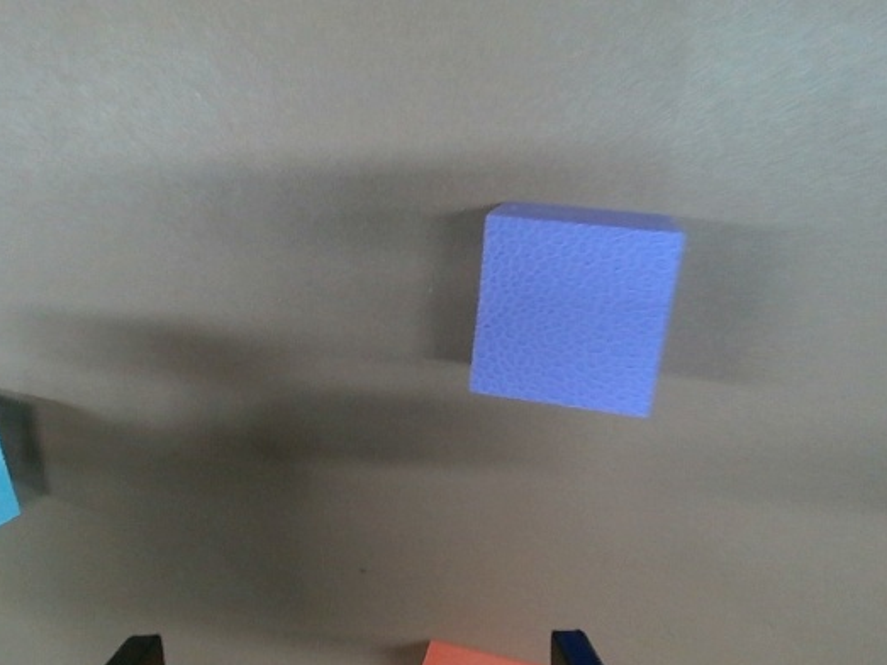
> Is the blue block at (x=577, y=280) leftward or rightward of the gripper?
right
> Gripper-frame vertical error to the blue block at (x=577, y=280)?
up by 9.5 cm
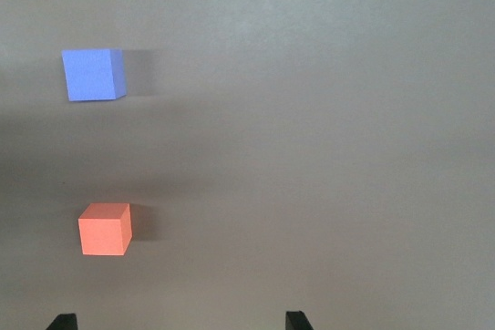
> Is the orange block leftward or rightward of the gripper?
left
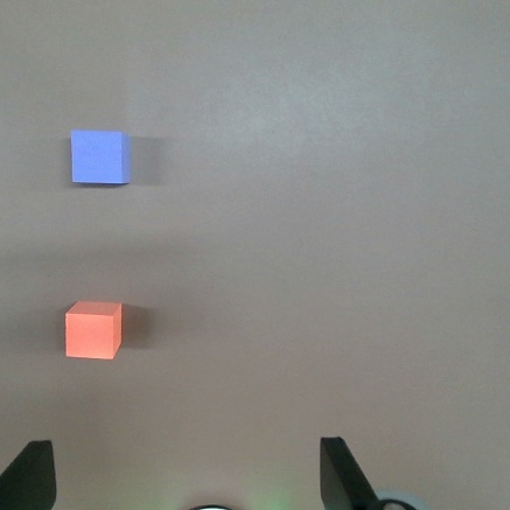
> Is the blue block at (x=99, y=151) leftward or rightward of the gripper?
left
